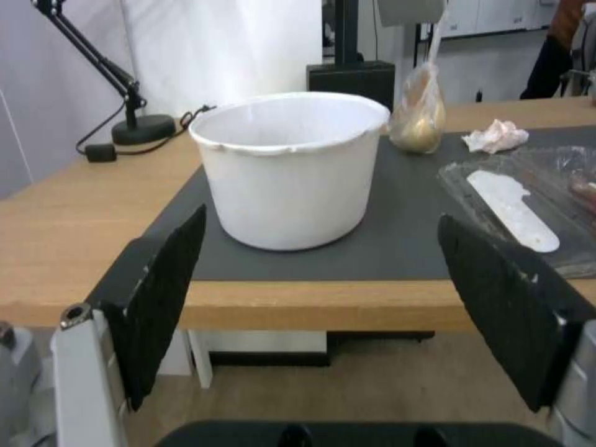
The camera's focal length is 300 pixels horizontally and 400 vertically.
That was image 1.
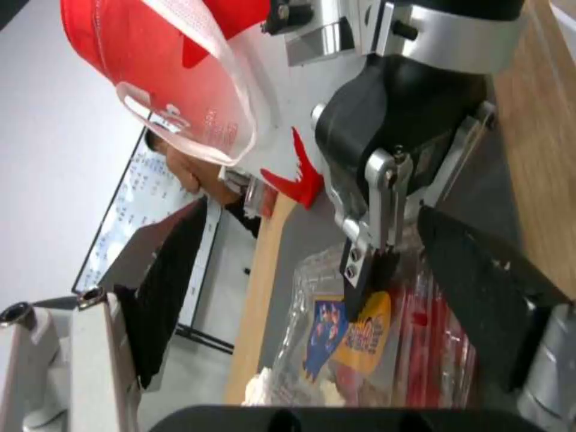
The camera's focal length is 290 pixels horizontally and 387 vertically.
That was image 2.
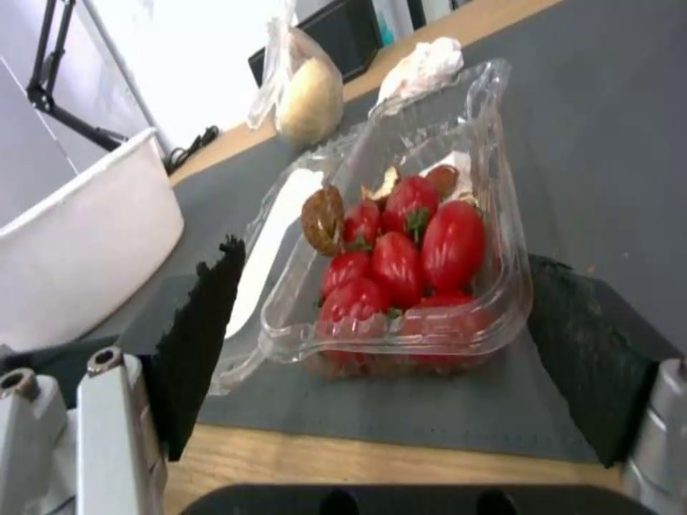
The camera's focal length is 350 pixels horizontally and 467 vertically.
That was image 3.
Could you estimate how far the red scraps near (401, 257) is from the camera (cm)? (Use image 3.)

15.4

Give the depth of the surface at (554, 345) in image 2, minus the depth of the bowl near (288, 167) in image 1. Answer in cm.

-21.7

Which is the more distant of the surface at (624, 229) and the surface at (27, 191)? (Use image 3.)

surface at (27, 191)

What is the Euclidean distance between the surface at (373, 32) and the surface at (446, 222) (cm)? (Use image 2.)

5.7

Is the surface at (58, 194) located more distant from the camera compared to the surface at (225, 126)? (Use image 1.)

yes

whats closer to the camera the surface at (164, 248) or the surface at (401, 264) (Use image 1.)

surface at (164, 248)

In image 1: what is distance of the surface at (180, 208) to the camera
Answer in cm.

42.3

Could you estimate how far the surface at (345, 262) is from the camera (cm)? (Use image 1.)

31.0

